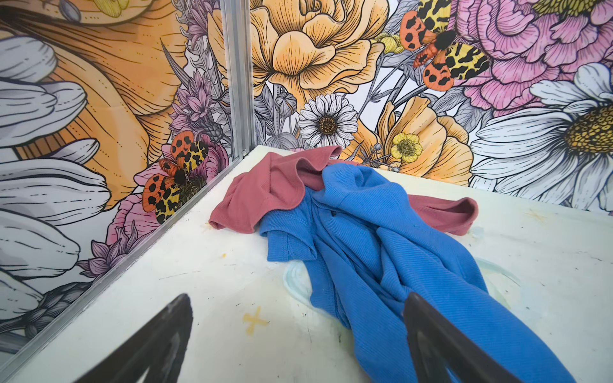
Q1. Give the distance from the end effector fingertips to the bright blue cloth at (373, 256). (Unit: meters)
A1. About 0.13 m from the bright blue cloth at (373, 256).

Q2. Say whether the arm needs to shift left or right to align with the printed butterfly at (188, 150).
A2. Left for the printed butterfly at (188, 150).

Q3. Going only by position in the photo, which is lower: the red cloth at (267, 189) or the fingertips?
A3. The fingertips are lower in the photo.

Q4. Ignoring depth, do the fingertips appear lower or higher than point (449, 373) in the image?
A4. In the image, the fingertips appear higher than point (449, 373).

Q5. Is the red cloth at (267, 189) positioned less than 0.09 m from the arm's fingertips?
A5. no

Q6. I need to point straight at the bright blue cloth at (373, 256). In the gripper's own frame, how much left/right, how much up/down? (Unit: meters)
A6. To line the gripper up with the bright blue cloth at (373, 256) in its own frame, it should move 0.07 m right and 0.06 m down.

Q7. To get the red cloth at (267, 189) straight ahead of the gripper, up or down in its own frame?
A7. To aim directly at the red cloth at (267, 189), the end effector must shift, in its own frame, down.

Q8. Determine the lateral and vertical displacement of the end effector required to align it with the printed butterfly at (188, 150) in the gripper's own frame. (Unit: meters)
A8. To line the gripper up with the printed butterfly at (188, 150) in its own frame, it should move 0.19 m left and 0.03 m down.

